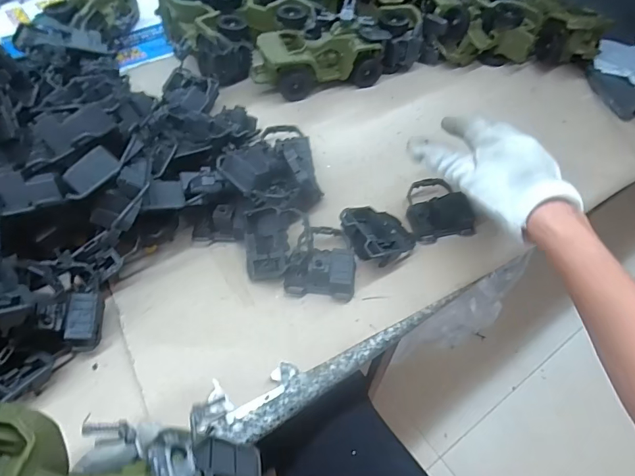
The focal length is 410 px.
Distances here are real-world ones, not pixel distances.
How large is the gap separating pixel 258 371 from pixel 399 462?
0.19m

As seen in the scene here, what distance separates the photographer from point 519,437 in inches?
41.29

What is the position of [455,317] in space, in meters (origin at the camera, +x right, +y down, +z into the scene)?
(0.349, 0.201, 1.048)

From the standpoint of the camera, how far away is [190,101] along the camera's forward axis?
0.49 m

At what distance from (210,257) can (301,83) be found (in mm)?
295

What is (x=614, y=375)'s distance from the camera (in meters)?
0.33

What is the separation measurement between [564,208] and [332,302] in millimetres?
218

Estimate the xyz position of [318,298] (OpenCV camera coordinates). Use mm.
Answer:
(1, 60, 407)

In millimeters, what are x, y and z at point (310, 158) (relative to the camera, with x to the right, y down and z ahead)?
(-8, -100, 522)

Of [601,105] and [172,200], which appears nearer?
[172,200]

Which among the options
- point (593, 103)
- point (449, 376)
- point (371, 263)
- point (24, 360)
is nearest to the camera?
point (24, 360)

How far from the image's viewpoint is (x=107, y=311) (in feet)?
1.26

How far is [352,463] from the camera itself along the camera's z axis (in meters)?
0.41

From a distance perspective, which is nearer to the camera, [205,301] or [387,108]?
[205,301]

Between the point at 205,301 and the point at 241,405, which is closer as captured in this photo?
the point at 241,405

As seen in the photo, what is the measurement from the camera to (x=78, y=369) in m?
0.36

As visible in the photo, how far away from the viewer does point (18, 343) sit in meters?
0.33

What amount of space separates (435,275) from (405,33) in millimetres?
380

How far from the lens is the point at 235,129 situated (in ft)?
1.61

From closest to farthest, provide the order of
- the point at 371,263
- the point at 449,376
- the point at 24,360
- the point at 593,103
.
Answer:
the point at 24,360 < the point at 371,263 < the point at 593,103 < the point at 449,376

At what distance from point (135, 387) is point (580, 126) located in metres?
0.63

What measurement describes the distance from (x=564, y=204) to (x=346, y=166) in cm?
25.6

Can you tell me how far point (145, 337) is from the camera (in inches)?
14.71
